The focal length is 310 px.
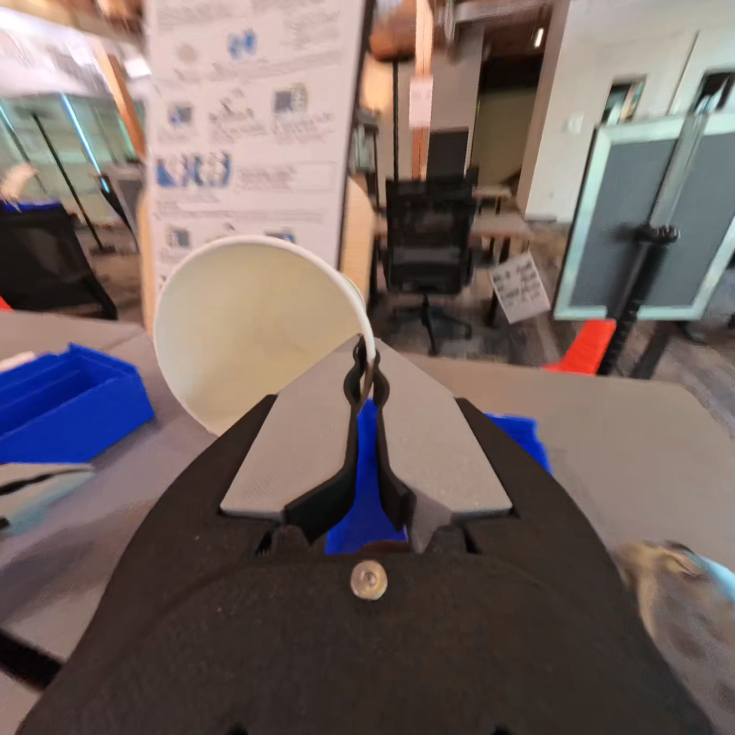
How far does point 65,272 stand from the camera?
1728 millimetres

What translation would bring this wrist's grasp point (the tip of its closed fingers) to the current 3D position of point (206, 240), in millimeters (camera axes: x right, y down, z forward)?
(-202, -145, 235)

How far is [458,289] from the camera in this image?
187.5 centimetres

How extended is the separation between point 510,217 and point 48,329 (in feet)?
9.079

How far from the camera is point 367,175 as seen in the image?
4.071m

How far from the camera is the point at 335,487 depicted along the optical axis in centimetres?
6.9

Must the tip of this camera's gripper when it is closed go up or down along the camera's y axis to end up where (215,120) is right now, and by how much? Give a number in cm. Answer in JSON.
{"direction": "up", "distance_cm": 27.5}

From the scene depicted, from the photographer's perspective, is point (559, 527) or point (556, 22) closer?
point (559, 527)

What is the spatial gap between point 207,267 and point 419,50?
17.036ft

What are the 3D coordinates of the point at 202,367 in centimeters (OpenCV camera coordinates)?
(-8.3, 0.0, 15.6)

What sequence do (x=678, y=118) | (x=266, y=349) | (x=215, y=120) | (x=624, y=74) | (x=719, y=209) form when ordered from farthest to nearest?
(x=624, y=74), (x=719, y=209), (x=678, y=118), (x=215, y=120), (x=266, y=349)

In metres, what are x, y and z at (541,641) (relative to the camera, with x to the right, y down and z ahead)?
(0.024, 0.038, 0.043)

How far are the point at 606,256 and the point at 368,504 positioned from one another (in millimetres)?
569

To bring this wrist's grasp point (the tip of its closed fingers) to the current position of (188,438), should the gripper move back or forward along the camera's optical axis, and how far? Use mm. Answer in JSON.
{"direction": "forward", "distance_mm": 342}

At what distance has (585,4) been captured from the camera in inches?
169.73

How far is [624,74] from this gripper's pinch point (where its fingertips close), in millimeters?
7226

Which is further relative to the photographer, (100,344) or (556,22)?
(556,22)

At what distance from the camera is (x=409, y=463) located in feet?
0.242

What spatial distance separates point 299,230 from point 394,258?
66.01 inches

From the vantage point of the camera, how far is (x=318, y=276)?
14.3 cm

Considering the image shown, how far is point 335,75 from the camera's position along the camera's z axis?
0.309 m

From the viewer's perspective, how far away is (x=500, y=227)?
2.077m

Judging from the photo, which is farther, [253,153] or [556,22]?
[556,22]

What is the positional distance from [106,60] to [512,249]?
651.1cm

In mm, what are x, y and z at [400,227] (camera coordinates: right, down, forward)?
(189, -809, 1783)

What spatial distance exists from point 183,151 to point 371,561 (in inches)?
19.69

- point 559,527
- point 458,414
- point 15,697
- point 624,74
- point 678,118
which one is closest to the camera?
point 559,527
